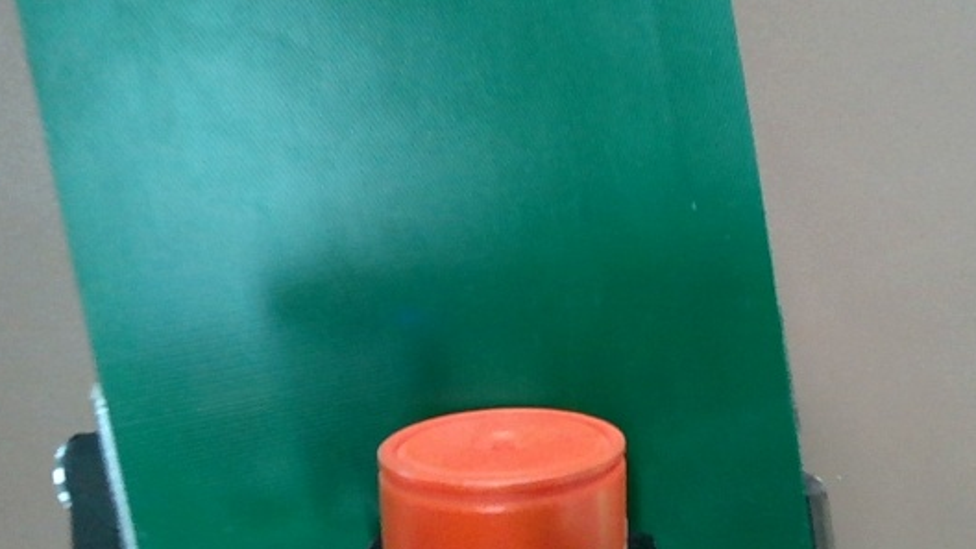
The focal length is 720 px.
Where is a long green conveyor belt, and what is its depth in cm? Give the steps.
Pixel: (398, 126)
Edge pixels: (81, 293), (759, 189)
Span in the image = √((759 − 81)² + (293 − 189)²) = 686 px
Physical span ≈ 14.9 cm
Depth = focal length × physical span / span in the image = 720 × 14.9 / 686 = 15.6 cm
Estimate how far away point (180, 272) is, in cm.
14.9
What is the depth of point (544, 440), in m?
0.132
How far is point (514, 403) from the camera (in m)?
0.161
